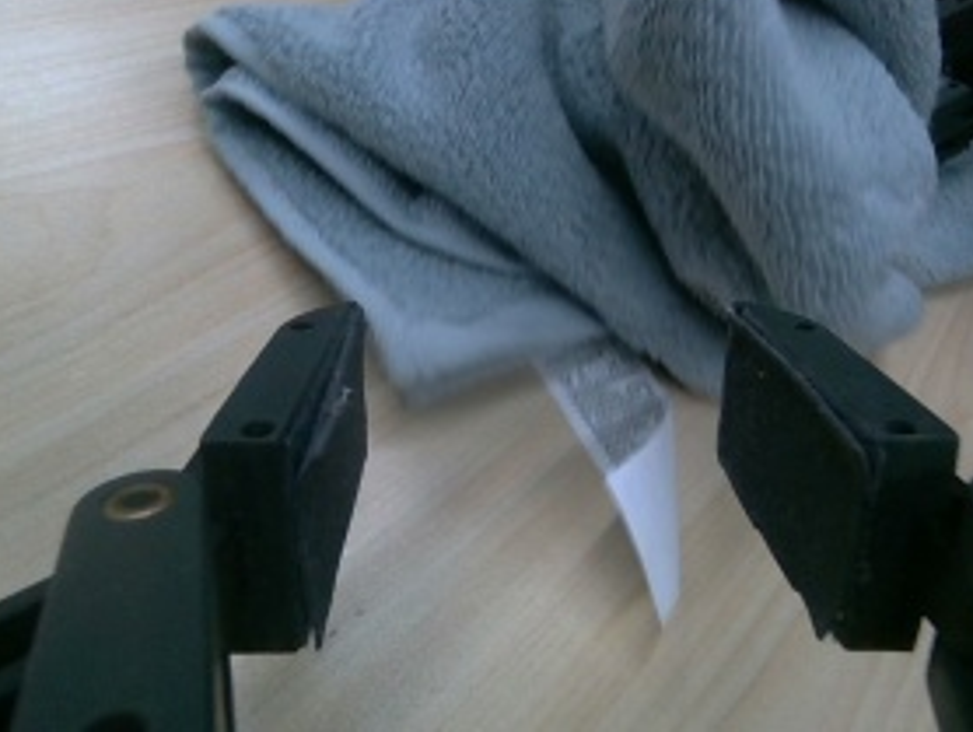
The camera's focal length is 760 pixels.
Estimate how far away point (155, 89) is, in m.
0.218
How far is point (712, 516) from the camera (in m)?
0.178
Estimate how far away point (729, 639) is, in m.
0.159
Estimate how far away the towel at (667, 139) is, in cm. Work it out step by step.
Physical size ≈ 15.1 cm
Edges: (307, 258), (939, 50)
Size in pixels = √((939 − 307)² + (258 − 50)²) = 665 px
Distance = focal length × physical size / size in pixels = 760 × 15.1 / 665 = 17.3 cm
